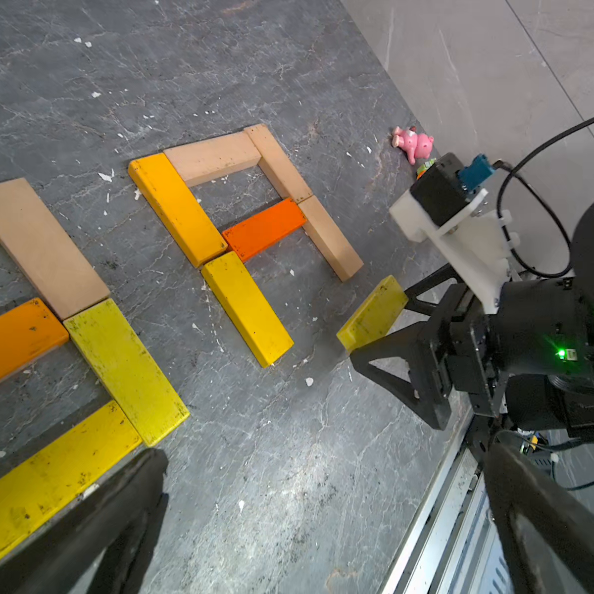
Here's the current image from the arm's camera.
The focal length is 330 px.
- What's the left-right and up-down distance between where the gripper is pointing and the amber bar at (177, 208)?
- Move 11.9 cm to the left and 1.9 cm up.
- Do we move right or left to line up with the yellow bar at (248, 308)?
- Going by the photo, left.
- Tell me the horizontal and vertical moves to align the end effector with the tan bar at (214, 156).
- You'd go 10.3 cm to the left and 4.8 cm up.
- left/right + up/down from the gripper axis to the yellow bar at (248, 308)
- To line the gripper up with the yellow bar at (248, 308) in its own frame, it should move 6.4 cm to the left and 4.9 cm down.
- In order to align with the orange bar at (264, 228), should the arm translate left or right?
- That's left.
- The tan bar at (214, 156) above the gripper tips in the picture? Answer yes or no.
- Yes.
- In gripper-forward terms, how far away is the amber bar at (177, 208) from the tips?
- Approximately 19.9 cm.
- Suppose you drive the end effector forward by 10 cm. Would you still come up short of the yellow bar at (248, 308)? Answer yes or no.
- Yes.
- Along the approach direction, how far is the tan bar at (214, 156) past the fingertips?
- Around 25.7 cm forward.
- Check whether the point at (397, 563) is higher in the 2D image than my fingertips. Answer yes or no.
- No.
